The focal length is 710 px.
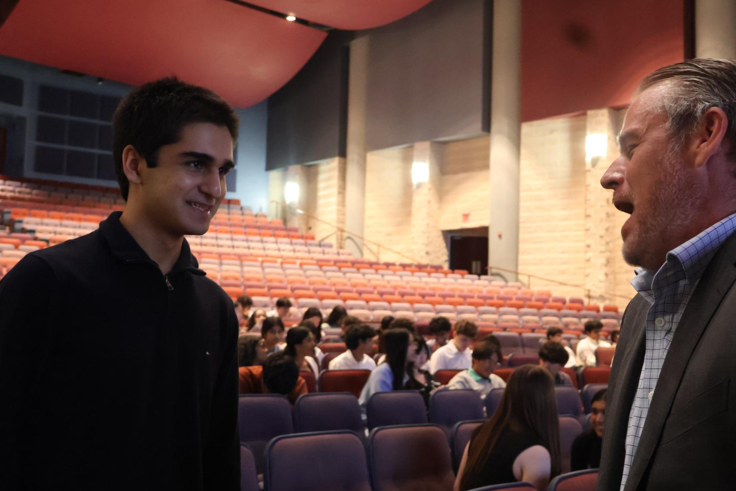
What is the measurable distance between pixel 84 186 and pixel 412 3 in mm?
9952

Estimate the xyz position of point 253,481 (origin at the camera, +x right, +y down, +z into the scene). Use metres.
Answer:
(-0.48, 0.99, 2.97)

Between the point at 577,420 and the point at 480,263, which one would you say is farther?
the point at 480,263

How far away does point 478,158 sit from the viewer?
17161mm

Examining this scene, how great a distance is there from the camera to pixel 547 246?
15.5m

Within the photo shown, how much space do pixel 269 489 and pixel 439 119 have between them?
14892 millimetres

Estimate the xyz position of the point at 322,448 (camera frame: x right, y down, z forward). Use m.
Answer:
(-0.20, 0.90, 3.12)

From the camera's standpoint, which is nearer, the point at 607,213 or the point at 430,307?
the point at 430,307

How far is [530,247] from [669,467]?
15.2 meters

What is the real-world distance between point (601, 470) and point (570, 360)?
7.12 metres

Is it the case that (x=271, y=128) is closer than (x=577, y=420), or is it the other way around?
(x=577, y=420)

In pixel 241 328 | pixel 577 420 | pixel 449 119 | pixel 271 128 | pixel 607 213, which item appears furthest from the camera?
pixel 271 128

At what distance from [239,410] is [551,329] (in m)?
4.47

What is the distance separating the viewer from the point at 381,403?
4.40 metres

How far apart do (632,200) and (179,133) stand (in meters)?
0.94

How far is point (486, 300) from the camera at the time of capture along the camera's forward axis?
40.5 ft

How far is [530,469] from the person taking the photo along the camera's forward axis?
9.75 feet

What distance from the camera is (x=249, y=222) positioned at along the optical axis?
18.5 m

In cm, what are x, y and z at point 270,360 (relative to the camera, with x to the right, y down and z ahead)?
(-62, 73, 453)

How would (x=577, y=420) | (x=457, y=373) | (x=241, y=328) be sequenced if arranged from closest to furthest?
(x=577, y=420), (x=457, y=373), (x=241, y=328)

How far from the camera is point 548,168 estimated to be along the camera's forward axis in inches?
618

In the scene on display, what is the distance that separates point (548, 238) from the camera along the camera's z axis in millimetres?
15562

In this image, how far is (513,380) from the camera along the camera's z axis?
317 centimetres
